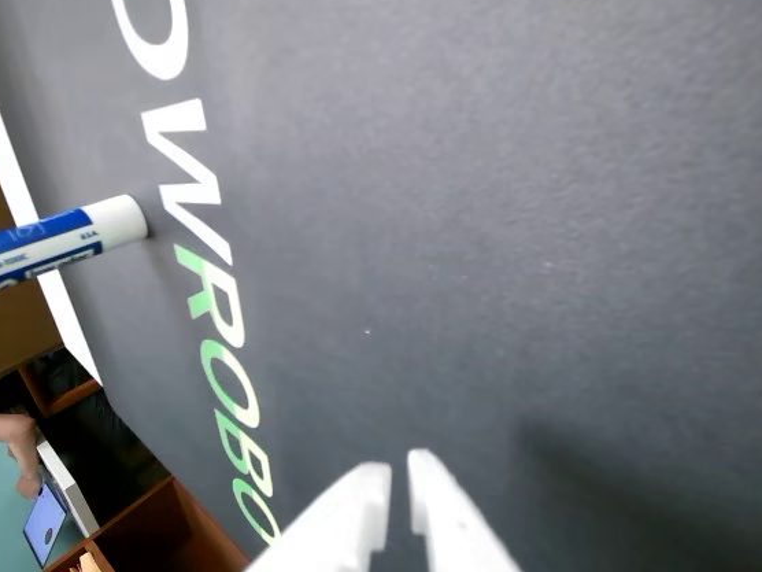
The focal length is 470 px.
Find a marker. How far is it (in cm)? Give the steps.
Pixel: (45, 243)
Edges: (30, 224), (47, 270)
Size in pixels = √((47 - 30)² + (270 - 224)²) = 49 px
Real size ≈ 1.6 cm
Depth = focal length · real size / size in pixels = 470 · 1.6 / 49 = 15.3 cm
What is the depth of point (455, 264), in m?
0.090
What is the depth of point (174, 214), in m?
0.164
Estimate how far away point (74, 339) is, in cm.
36.2
